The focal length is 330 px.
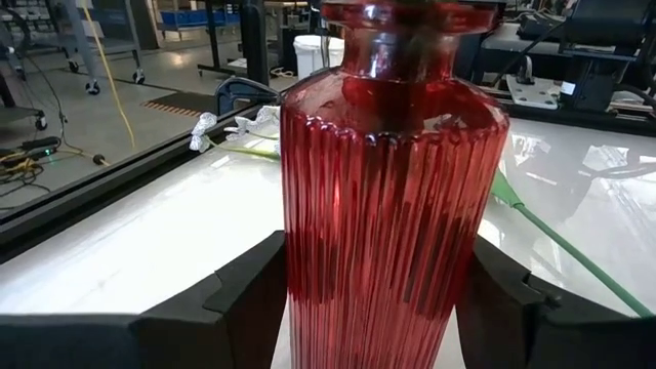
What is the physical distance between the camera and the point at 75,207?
213 mm

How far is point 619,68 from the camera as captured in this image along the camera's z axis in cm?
37.7

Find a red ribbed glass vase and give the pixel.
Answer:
(384, 206)

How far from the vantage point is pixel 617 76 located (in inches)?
15.04

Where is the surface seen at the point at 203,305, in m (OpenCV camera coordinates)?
(-0.023, 0.022, 0.060)

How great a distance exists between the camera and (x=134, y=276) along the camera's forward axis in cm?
17.6

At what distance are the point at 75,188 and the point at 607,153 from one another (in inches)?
18.77

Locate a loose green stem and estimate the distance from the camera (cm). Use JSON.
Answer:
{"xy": [558, 238], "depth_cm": 20.2}

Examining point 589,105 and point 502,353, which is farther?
point 589,105

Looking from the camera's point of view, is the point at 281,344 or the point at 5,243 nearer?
the point at 281,344

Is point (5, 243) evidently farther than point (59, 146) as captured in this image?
No

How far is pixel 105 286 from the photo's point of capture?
0.559ft

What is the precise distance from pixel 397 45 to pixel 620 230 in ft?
0.832

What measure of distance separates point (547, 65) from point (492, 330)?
2.083 ft

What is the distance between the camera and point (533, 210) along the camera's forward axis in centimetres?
24.5

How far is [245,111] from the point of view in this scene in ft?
1.212

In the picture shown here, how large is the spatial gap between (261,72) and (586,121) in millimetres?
2096

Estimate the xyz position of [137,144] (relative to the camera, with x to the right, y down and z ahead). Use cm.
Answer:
(-132.7, -30.0, 226.6)

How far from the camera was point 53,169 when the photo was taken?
1.949 metres
